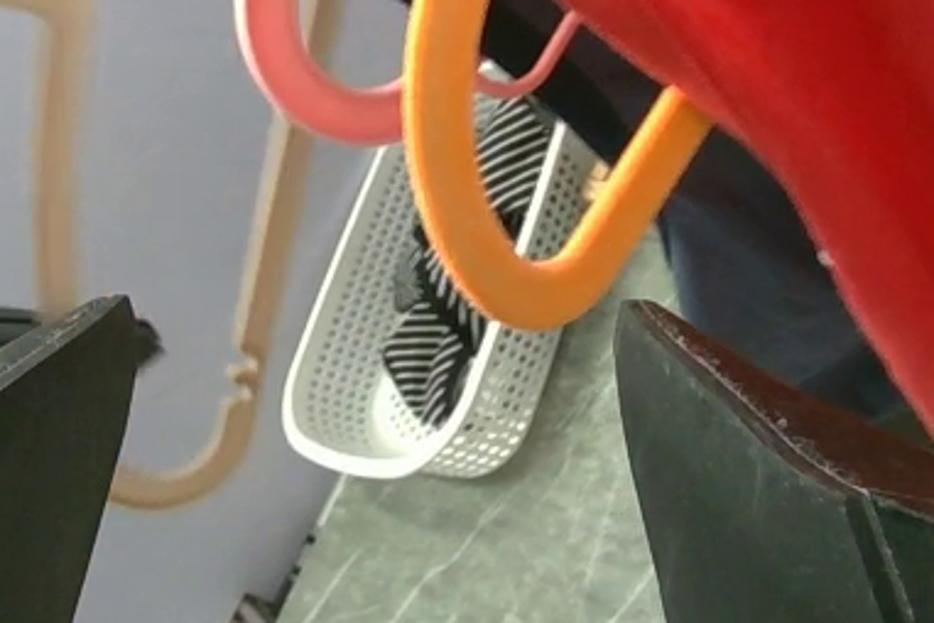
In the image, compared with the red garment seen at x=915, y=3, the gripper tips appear lower.
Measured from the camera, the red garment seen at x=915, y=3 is 18.2 cm away.
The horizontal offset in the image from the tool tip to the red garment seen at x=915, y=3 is 10.2 cm to the right.
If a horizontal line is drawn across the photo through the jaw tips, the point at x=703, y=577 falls below it.
